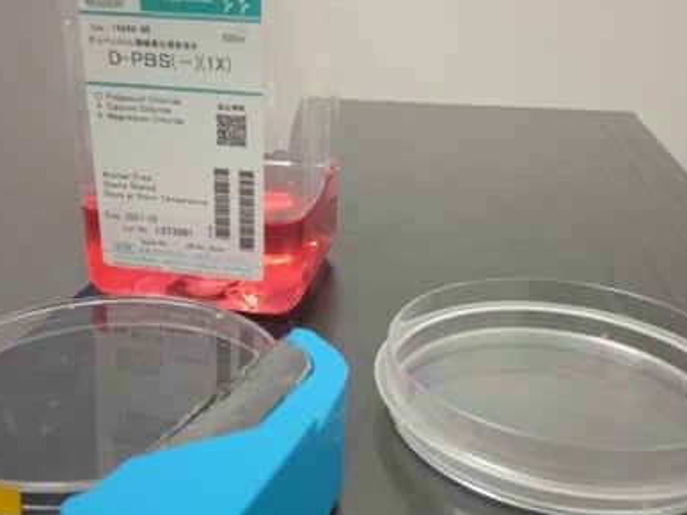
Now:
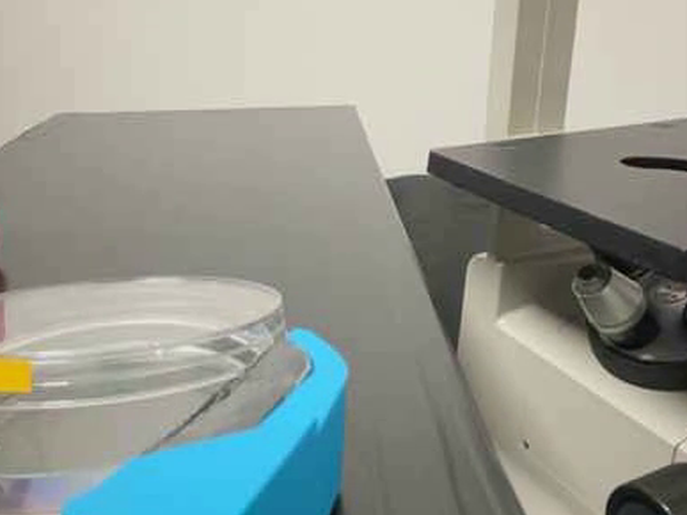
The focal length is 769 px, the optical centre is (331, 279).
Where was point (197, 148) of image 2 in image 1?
[484, 148]
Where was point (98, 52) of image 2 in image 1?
[344, 38]
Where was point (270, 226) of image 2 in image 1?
[611, 248]
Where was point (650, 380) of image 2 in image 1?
out of view
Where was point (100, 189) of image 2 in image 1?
[401, 185]
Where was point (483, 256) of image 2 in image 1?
out of view
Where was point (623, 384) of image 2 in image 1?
out of view
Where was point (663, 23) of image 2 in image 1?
out of view
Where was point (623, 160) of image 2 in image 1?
out of view
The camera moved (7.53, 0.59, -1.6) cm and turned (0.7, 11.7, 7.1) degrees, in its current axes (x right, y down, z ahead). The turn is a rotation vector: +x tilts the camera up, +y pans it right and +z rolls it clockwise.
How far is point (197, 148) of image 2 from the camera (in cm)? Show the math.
Same point in image 1: (484, 148)
Lens distortion: small
With the camera's turn undone = (484, 148) rotated by (-0.7, -11.7, -7.1) degrees = (309, 152)
Disparity in x = 309 − 197 = 112 px
Pixels from centre = 309 − 331 = -22 px
Depth = (focal length × move right − pixels from centre × move ahead) ÷ disparity = (769 × 7.53 − (-22) × (-1.6)) ÷ 112 = (5790.57 − 35.2) ÷ 112 = 5755.37 ÷ 112 = 51.4 cm
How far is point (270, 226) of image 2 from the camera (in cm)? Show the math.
Same point in image 1: (611, 248)
Lens distortion: small
With the camera's turn undone = (611, 248) rotated by (-0.7, -11.7, -7.1) degrees = (439, 236)
Disparity in x = 439 − 270 = 169 px
Pixels from centre = 439 − 331 = 108 px
Depth = (focal length × move right − pixels from centre × move ahead) ÷ disparity = (769 × 7.53 − 108 × (-1.6)) ÷ 169 = (5790.57 − (-172.8)) ÷ 169 = 5963.37 ÷ 169 = 35.3 cm
